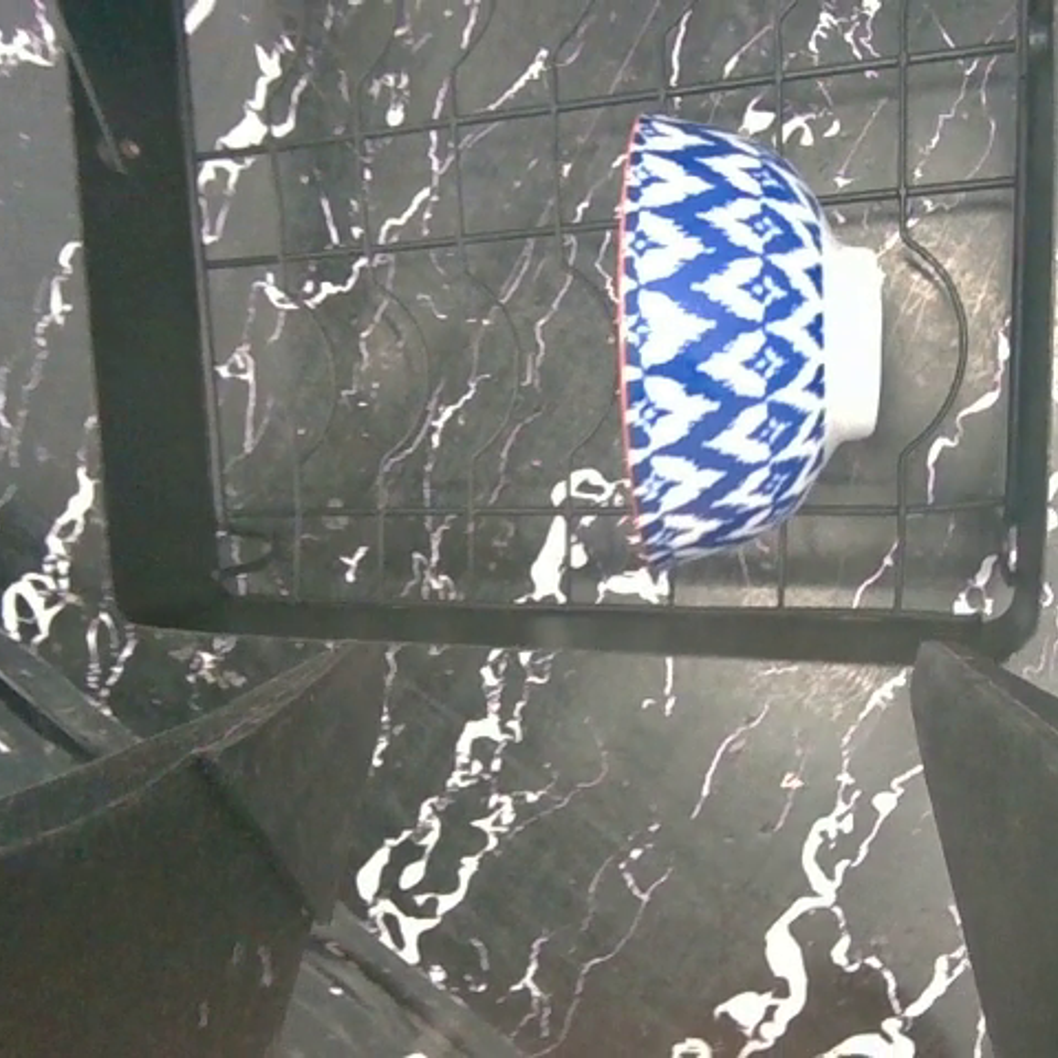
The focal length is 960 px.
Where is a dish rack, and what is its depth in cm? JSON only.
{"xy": [355, 153], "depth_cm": 34.6}
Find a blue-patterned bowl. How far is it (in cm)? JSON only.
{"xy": [750, 373], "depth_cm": 20.5}
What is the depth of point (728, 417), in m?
0.207
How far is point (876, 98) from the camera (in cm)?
29.3
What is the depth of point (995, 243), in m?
0.289
